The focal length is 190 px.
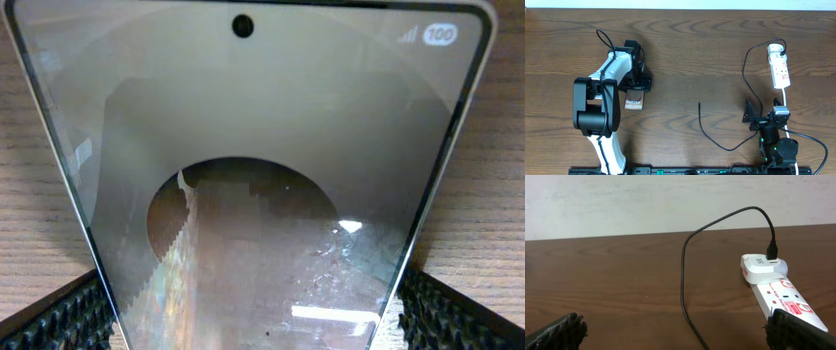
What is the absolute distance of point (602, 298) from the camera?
36.2 centimetres

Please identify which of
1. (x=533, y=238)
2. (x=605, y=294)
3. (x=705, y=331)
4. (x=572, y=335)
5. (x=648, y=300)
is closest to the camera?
(x=572, y=335)

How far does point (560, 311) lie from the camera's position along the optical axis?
0.339 meters

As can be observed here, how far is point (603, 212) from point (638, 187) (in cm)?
14.2

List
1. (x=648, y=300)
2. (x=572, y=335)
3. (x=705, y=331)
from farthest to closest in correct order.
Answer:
(x=648, y=300), (x=705, y=331), (x=572, y=335)

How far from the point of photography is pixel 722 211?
23.06 inches

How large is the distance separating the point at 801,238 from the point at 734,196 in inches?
8.59

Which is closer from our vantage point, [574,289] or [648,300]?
[648,300]

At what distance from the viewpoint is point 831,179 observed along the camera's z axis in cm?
53.6

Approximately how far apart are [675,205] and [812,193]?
1.303 feet

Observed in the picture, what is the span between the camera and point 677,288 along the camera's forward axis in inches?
14.61

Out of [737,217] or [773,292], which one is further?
[737,217]

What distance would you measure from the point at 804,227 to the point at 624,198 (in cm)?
55.8

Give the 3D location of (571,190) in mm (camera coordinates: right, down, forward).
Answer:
(-329, -218, 547)

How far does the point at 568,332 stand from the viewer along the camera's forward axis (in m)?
0.077

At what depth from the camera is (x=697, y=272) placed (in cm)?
41.1

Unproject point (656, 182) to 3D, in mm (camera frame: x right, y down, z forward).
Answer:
(-71, -232, 540)

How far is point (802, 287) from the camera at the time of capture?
36.2 cm

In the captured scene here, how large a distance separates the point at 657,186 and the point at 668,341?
0.437 meters

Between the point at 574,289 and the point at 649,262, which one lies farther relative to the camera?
the point at 649,262

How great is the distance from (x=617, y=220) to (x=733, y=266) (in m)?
0.395

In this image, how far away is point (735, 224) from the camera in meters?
0.606

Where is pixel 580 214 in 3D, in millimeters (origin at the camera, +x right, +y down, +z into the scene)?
(-323, -154, 587)
